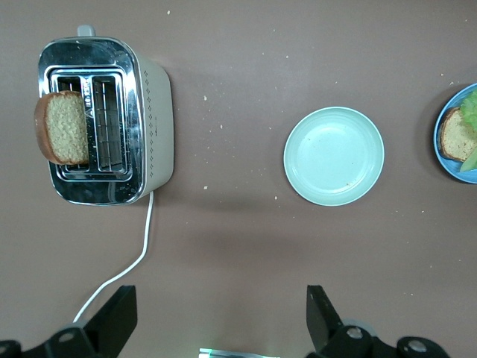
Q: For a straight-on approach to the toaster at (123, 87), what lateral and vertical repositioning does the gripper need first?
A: left: 16.1 centimeters / up: 17.6 centimeters
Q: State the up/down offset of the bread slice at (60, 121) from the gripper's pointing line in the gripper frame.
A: up: 12.7 centimeters
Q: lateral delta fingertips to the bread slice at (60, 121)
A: left: 24.5 centimeters
